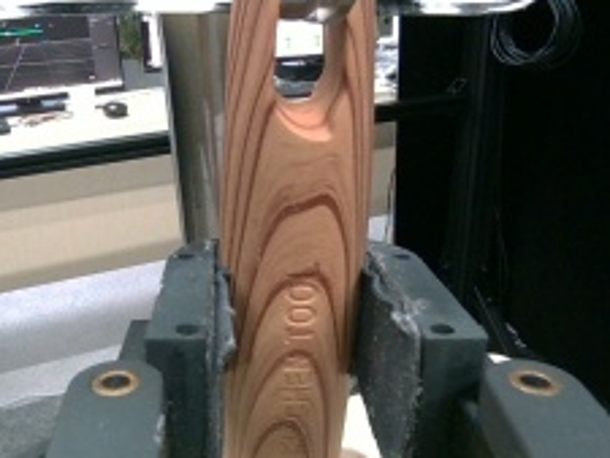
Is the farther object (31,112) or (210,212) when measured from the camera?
(31,112)

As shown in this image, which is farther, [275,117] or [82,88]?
[82,88]

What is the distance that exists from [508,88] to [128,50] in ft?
3.88

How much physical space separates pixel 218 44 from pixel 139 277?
230.6cm

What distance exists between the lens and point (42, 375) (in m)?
1.68

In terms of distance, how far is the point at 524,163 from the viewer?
4.536 ft

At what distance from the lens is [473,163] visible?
4.555ft

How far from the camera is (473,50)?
4.299 feet

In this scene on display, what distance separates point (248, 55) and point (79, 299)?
87.02 inches

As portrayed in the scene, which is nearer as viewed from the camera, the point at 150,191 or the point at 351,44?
the point at 351,44

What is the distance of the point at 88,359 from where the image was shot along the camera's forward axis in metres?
1.77

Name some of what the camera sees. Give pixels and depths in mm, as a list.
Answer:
- monitor (12, 55): 1641 mm

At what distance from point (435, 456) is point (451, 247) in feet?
4.83

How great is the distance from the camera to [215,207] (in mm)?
122

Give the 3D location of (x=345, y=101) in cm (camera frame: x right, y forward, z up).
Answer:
(0.6, 9.3, 2.0)

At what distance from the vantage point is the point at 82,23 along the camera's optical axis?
1.70 meters

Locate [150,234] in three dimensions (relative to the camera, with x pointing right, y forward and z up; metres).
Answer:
(-0.442, 1.640, -0.015)

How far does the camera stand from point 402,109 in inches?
52.60
